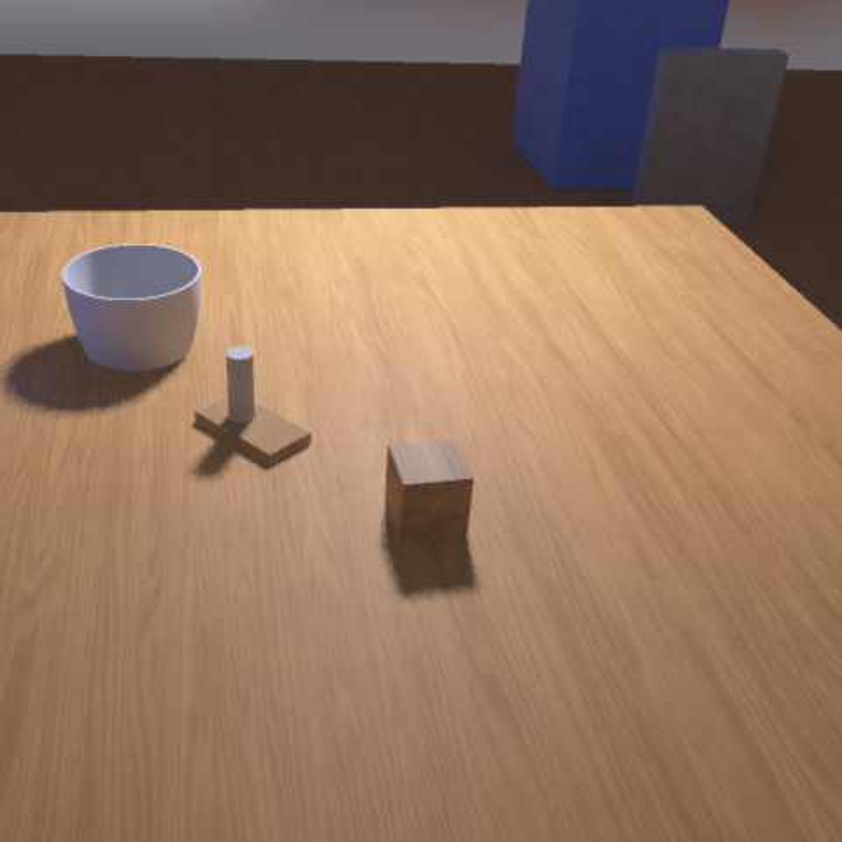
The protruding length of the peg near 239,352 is 5.2 cm.
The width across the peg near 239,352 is 1.9 cm.
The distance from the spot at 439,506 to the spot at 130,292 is 37.3 cm.
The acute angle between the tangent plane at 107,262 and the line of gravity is 3°.
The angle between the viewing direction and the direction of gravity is 58°.
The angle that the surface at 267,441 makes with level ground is 1°.
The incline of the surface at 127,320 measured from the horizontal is 86°.
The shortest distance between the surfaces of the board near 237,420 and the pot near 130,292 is 7.2 cm.
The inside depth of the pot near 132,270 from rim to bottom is 6.4 cm.
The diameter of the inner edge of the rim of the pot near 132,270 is 10.0 cm.
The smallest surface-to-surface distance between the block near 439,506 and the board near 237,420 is 8.3 cm.
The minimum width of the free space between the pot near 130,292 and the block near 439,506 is 22.9 cm.
